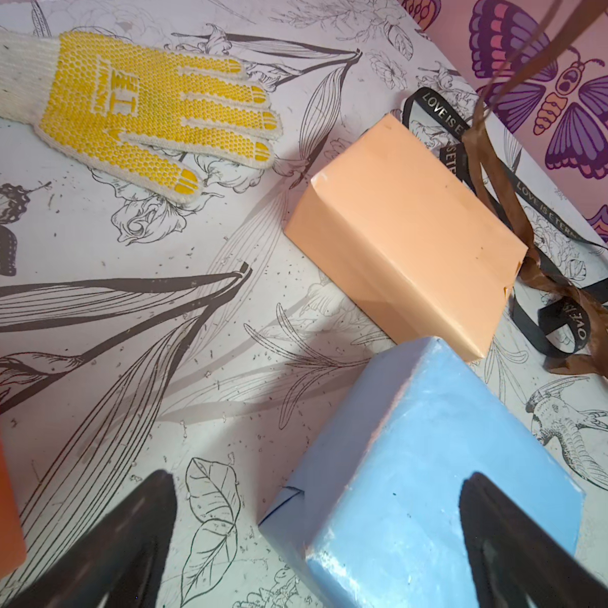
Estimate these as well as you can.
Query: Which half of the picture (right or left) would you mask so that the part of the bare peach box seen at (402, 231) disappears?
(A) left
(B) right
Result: (B)
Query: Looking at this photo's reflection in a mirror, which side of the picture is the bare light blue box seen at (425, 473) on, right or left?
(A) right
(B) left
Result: (B)
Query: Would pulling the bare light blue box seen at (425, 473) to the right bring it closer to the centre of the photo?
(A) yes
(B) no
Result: (B)
